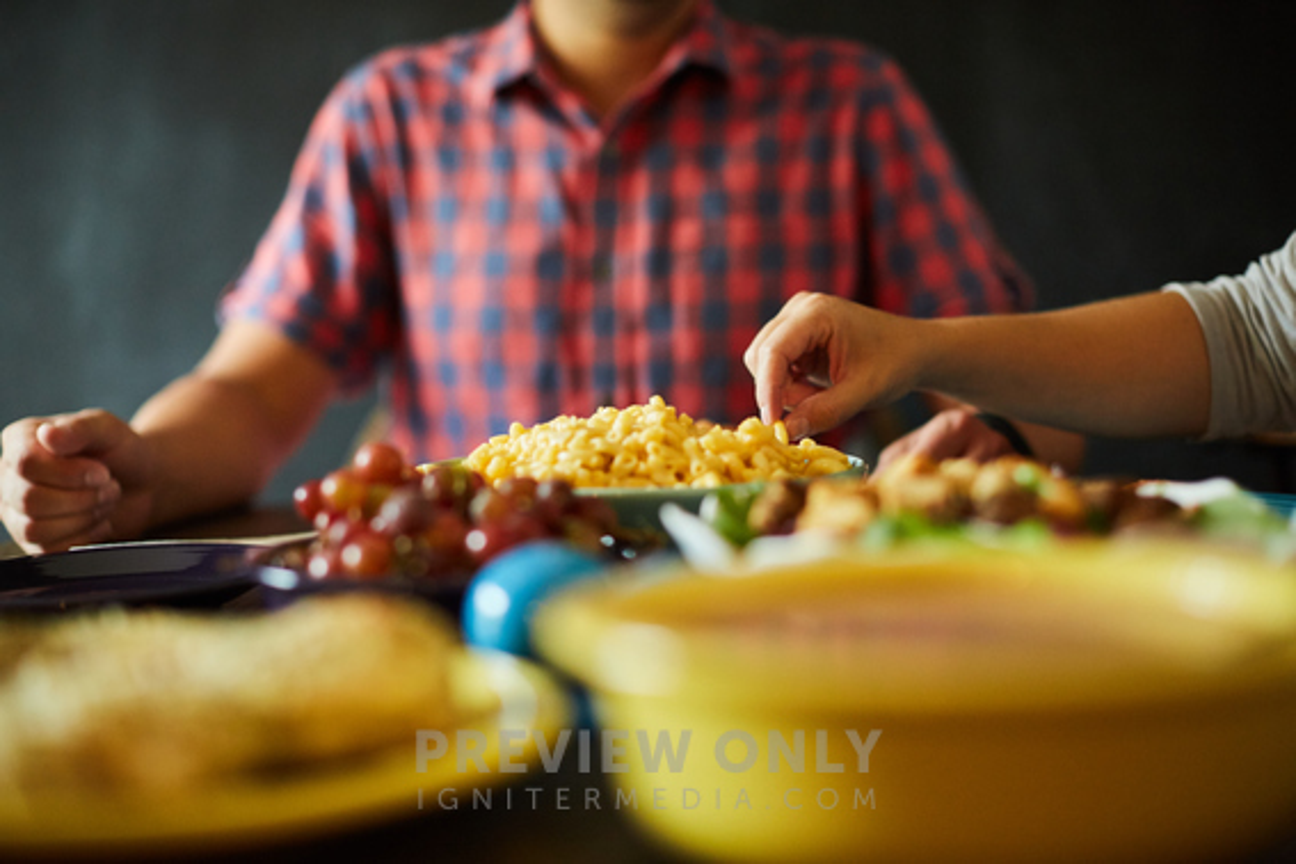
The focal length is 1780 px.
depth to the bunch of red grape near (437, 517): 90.3 cm
